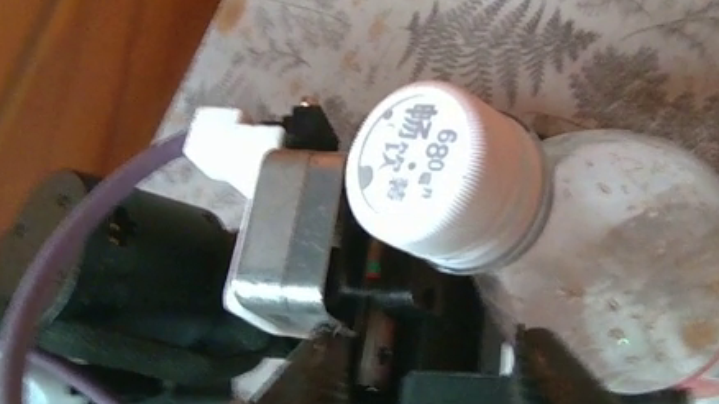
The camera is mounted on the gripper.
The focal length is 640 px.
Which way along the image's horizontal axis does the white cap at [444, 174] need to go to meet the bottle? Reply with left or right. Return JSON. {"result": "right"}
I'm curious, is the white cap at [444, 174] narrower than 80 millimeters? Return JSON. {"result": true}
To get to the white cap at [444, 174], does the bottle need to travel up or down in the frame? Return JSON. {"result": "up"}
